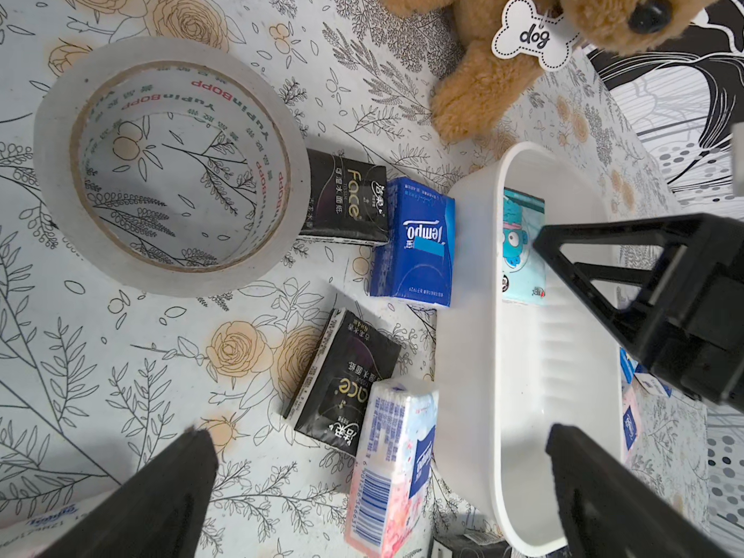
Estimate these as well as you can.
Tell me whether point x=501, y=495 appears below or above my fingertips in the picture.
Below
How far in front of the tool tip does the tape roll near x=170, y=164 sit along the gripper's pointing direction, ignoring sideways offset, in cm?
11.5
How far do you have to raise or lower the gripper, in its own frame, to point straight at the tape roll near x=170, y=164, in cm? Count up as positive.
3.7
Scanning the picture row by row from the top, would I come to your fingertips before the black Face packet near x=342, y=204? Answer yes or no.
No
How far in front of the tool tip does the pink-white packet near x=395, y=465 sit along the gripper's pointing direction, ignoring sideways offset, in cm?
5.2
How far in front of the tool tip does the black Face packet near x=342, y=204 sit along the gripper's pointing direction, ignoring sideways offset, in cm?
13.1
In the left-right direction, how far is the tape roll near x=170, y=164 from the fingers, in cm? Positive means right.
-10.2
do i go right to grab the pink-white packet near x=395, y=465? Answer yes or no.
Yes
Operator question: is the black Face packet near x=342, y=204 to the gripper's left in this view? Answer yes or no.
Yes
